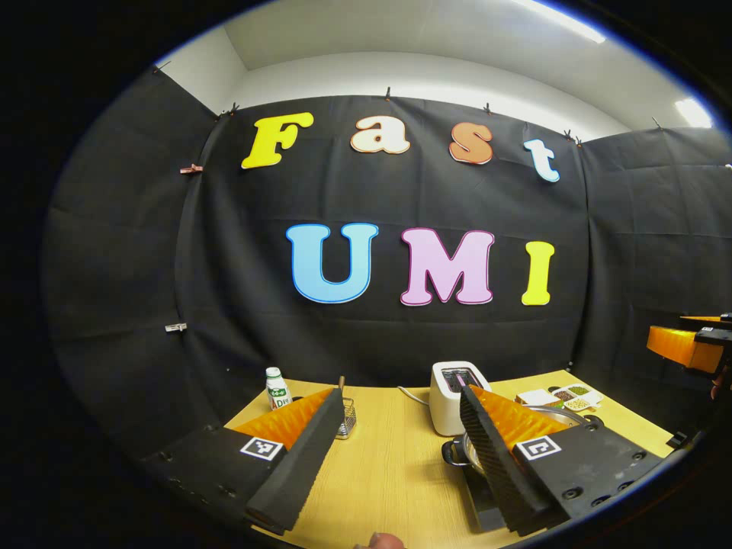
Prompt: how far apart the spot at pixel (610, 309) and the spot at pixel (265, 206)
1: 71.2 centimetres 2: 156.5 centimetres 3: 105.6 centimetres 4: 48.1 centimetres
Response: 2

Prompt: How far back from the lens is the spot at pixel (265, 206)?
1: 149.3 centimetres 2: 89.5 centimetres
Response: 2

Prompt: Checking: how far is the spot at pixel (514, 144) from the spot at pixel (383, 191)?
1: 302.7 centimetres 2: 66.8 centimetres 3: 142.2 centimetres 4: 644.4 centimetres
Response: 2

